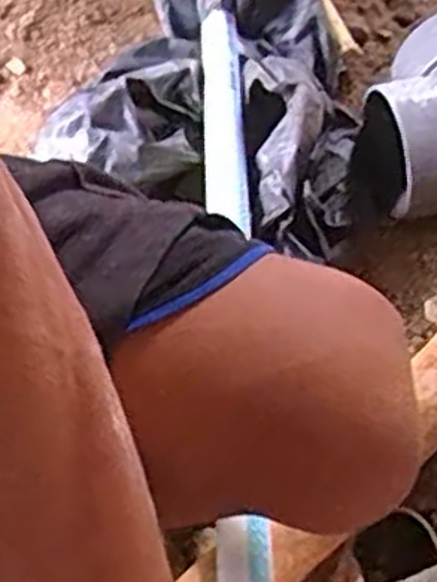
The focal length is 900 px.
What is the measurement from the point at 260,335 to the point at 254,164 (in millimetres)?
300

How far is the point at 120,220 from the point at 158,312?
0.044 meters

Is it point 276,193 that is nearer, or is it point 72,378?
point 72,378

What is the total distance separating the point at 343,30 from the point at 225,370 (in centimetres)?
54.3

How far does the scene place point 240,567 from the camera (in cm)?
40.9

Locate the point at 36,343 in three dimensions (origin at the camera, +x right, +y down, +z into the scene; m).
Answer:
(-0.043, 0.012, 0.211)

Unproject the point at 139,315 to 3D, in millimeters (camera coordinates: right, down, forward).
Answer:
(-26, 8, 299)

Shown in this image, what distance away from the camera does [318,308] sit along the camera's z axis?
32.1 cm

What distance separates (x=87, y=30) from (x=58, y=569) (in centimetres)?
64.3

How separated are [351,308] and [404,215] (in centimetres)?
36.0

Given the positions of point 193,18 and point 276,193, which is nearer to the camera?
point 276,193

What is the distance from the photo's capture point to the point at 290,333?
0.314 metres

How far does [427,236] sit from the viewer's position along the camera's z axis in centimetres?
65.6

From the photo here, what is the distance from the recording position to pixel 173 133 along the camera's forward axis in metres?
0.615

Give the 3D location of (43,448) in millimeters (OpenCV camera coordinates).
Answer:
(-44, 39, 227)

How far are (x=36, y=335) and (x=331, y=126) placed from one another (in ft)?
1.587

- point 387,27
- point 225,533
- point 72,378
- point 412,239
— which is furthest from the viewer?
point 387,27

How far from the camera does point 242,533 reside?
1.360 ft

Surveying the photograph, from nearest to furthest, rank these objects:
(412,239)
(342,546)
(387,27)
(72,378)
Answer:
(72,378) < (342,546) < (412,239) < (387,27)

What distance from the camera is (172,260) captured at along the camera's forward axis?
31.4 cm

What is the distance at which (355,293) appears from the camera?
0.330 meters

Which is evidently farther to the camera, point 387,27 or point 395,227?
point 387,27

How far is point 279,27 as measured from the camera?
28.50 inches
